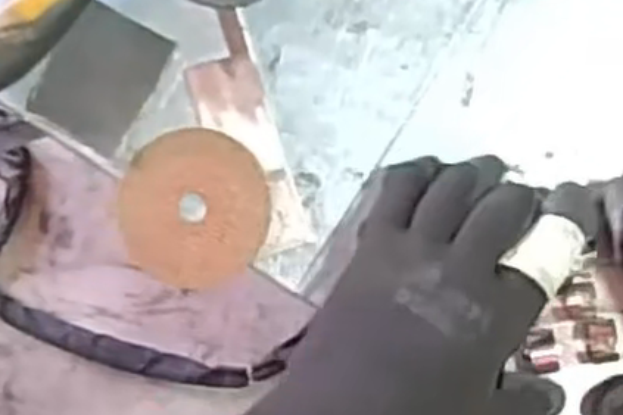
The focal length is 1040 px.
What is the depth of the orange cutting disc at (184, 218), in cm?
55.6
